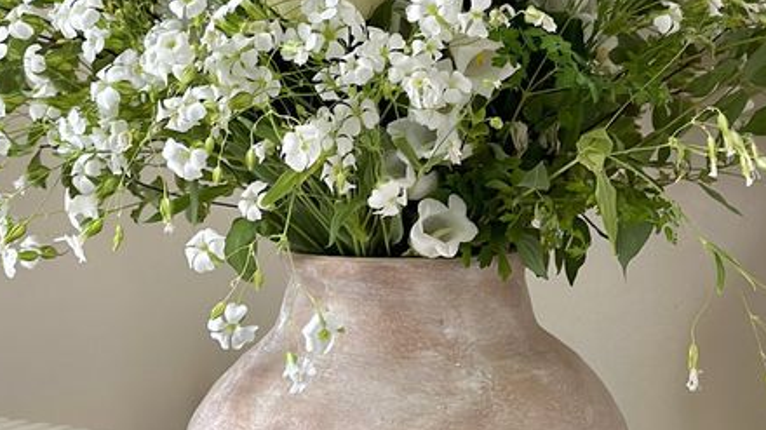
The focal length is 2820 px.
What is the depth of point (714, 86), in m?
1.329
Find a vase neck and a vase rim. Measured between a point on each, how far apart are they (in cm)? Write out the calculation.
Vase neck: pixel (408, 298), depth ~ 132.5 cm
Vase rim: pixel (392, 263), depth ~ 132.5 cm
Offset across the image ~ 1.8 cm
Depth offset = 132.5 - 132.5 = 0.0 cm
Straight-line distance = sqrt(offset across the image**2 + depth offset**2) = sqrt(1.8**2 + 0.0**2) = 1.8 cm
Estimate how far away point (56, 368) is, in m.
1.823
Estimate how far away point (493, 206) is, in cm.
131.6
